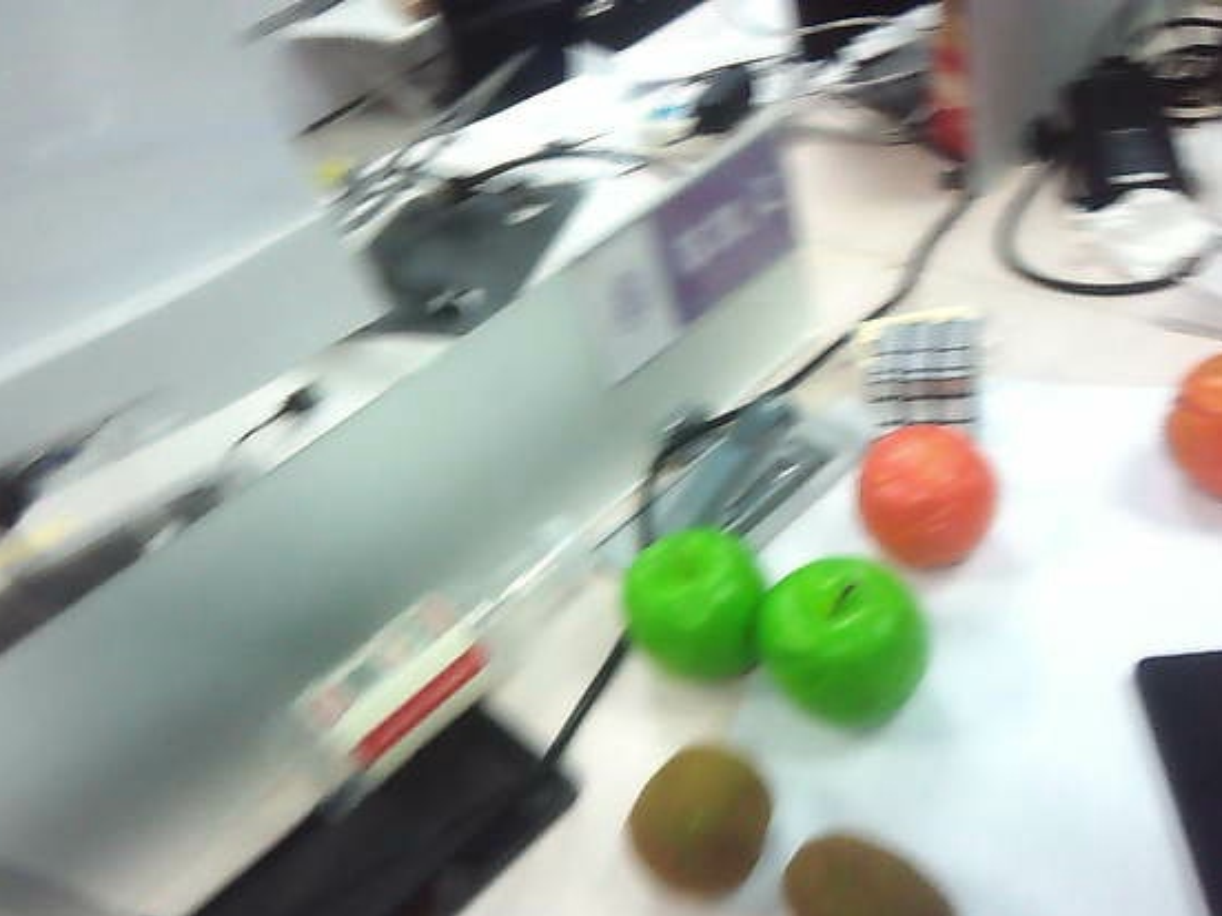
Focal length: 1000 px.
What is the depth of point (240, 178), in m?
0.558
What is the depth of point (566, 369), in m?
0.583
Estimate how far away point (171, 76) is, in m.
0.516
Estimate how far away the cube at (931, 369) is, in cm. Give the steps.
Actual span ~ 7.0 cm
Edge pixels: (858, 374), (980, 367)
Span in the image = sqrt((980 - 858)**2 + (374 - 367)**2) = 122 px
Distance from the camera = focal length * actual span / span in the image = 1000 * 7.0 / 122 = 57.4 cm
